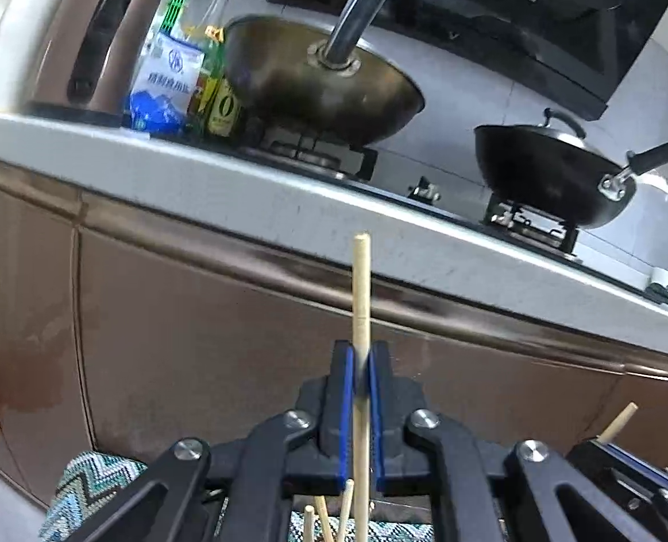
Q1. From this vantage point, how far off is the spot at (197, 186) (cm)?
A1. It's roughly 23.3 cm from the lens.

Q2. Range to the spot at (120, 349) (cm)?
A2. It's roughly 28.3 cm from the lens.

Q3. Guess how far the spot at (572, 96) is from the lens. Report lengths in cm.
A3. I'd estimate 65.3 cm.

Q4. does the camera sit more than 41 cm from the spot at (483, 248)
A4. no

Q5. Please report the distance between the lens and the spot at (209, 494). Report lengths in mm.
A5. Depth: 67 mm.

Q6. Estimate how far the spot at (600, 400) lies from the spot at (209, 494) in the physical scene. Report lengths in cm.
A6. That's roughly 41.0 cm.

